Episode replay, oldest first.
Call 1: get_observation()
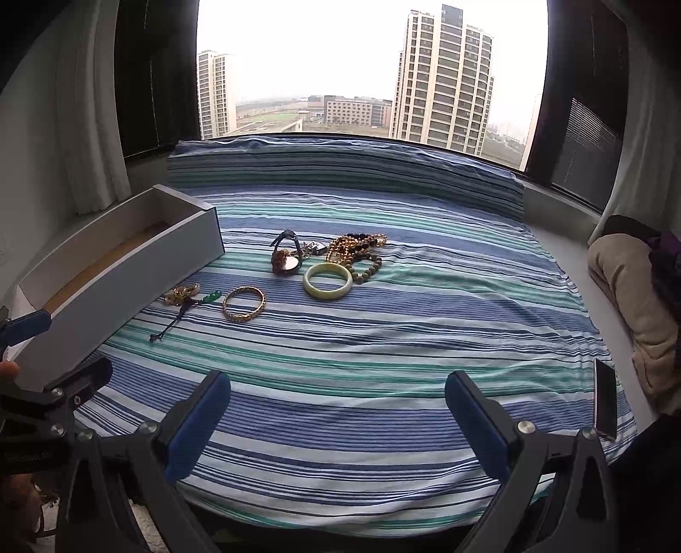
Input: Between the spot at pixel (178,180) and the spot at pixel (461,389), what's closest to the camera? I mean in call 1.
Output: spot at pixel (461,389)
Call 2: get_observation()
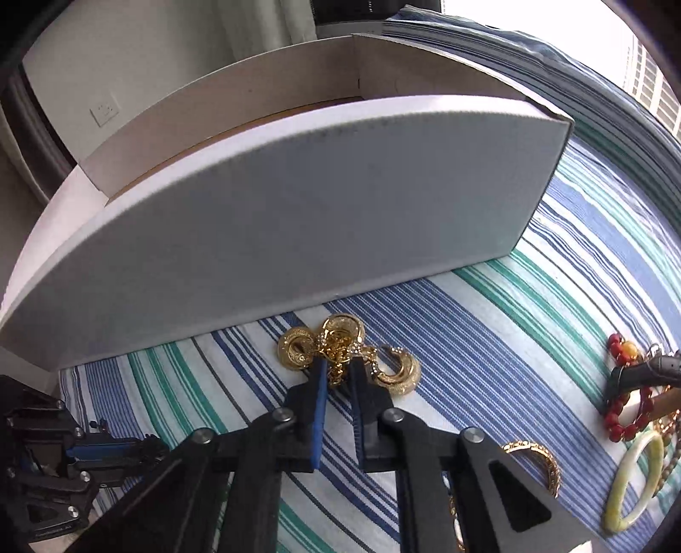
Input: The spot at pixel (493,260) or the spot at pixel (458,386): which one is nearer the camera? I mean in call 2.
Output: spot at pixel (458,386)
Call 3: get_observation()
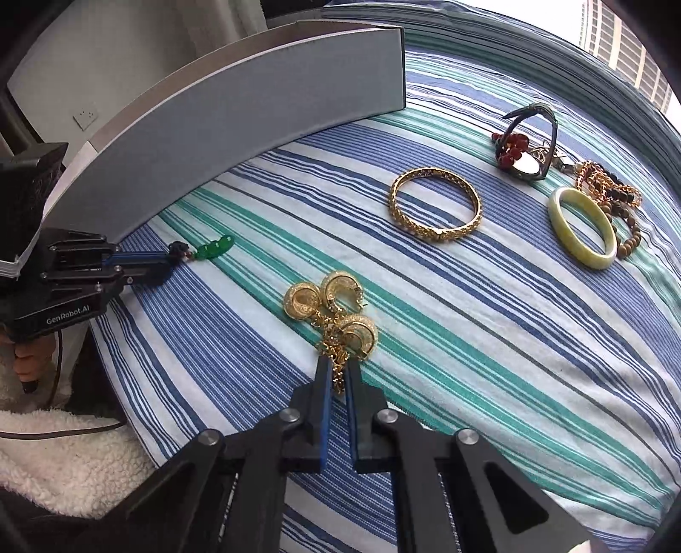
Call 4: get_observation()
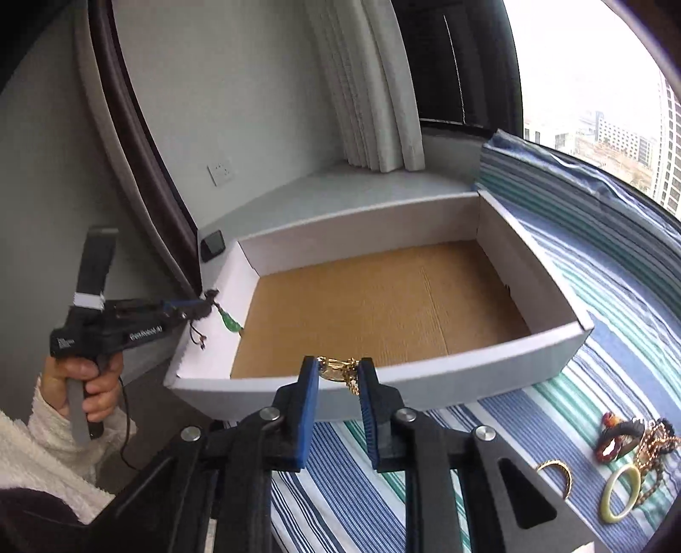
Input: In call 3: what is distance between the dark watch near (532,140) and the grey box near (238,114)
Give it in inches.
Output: 11.6
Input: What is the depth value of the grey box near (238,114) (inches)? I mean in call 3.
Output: 6.8
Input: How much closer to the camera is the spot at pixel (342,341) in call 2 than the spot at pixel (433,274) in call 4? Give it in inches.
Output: 11.2
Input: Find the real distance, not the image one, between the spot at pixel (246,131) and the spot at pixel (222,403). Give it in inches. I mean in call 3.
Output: 8.5
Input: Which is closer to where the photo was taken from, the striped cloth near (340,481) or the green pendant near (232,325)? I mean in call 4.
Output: striped cloth
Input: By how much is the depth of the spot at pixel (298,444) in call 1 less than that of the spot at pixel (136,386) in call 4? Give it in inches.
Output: 40.1
